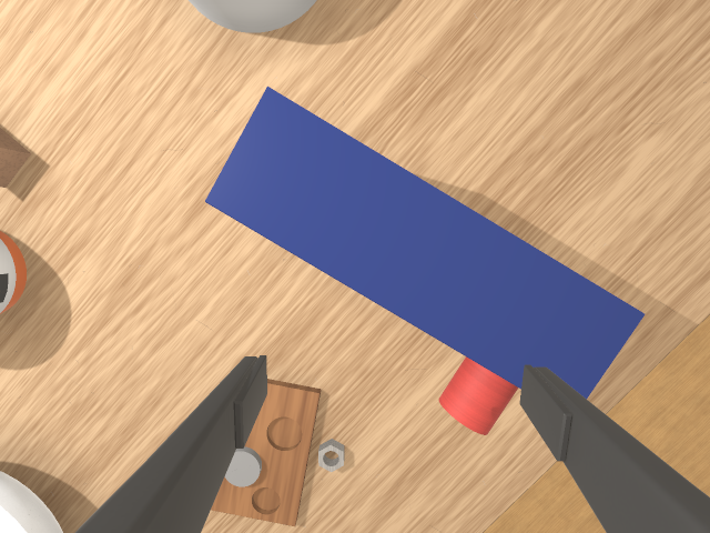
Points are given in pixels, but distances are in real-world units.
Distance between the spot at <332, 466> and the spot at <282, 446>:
42 mm
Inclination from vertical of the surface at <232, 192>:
90 degrees
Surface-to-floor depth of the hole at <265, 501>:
5 mm
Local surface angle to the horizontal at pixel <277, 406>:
0 degrees
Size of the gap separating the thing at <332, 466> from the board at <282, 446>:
7 mm
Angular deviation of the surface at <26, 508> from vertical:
11 degrees
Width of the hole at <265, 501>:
23 mm
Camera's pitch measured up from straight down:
6 degrees
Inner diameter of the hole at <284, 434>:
27 mm
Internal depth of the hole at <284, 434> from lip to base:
5 mm
